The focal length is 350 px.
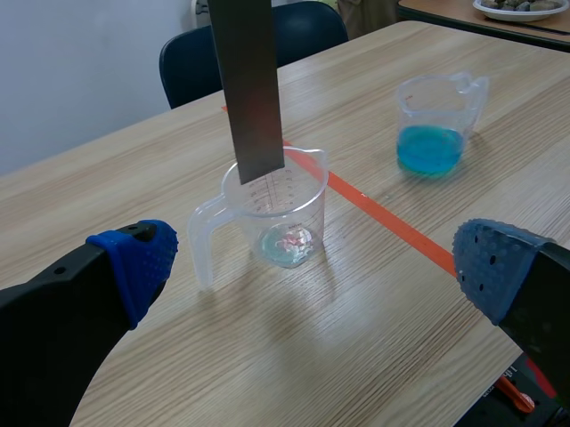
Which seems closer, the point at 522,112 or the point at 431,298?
the point at 431,298

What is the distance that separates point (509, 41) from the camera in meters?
0.679

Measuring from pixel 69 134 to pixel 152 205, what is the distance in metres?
1.212

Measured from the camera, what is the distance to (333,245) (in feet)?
1.177

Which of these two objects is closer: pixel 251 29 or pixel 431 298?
pixel 251 29

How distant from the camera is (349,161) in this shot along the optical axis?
45.8 cm

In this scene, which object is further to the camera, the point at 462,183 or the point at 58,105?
the point at 58,105

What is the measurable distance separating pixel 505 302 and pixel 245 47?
19.1 cm

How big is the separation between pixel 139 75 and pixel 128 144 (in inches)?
47.41

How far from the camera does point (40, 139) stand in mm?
1286

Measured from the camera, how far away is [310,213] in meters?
0.294

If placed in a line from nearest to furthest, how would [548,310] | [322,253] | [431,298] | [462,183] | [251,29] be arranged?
[548,310] < [251,29] < [431,298] < [322,253] < [462,183]

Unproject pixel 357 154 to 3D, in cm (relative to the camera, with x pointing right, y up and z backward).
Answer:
(9.3, 8.8, -46.6)

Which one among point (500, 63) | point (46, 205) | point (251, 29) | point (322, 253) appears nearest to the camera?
point (251, 29)

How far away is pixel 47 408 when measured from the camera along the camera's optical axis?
0.221ft

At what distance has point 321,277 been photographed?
0.331 metres

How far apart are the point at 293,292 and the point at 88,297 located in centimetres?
25.7

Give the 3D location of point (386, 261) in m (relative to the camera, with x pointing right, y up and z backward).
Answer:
(0.095, -0.039, -0.337)

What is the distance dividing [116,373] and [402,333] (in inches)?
9.34

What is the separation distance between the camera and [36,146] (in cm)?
128.5

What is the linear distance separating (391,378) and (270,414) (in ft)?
0.306

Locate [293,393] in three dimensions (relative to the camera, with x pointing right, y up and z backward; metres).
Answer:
(0.005, -0.130, -0.261)

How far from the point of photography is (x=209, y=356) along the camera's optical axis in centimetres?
28.9
